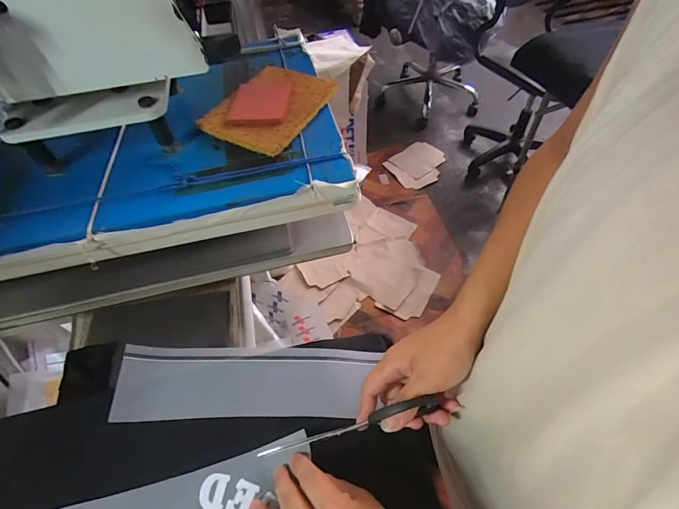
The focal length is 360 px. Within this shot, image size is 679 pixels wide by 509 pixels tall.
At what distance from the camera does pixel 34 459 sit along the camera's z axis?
1.248 feet

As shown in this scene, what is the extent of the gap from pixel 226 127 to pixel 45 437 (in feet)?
1.365

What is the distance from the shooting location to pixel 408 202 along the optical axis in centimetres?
188.3

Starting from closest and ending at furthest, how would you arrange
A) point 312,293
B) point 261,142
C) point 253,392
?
point 253,392, point 261,142, point 312,293

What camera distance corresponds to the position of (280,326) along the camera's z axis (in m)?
1.001

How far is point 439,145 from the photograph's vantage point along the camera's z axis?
7.170ft

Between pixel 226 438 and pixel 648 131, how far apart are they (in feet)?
1.390

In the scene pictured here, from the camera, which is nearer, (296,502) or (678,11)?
(678,11)

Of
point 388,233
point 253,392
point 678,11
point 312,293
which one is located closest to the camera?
point 678,11

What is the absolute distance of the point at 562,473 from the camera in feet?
0.787

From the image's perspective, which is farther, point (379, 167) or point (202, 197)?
point (379, 167)

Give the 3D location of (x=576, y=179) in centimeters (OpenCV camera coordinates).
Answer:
(14.2, -4.5, 21.6)

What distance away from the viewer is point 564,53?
1066mm

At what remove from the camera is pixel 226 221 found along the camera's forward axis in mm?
444

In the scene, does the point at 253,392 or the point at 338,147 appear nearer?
the point at 253,392

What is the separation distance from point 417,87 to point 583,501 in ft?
8.322

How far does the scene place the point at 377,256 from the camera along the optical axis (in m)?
1.643

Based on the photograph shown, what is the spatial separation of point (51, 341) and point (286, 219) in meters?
0.956

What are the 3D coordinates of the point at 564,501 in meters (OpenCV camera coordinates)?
(0.150, 0.165, 0.242)

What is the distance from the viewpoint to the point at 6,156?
20.17 inches

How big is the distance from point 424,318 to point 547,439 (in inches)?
48.67

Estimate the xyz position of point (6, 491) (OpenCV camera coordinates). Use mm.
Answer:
(-332, 236, 365)

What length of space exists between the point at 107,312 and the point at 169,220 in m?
0.259
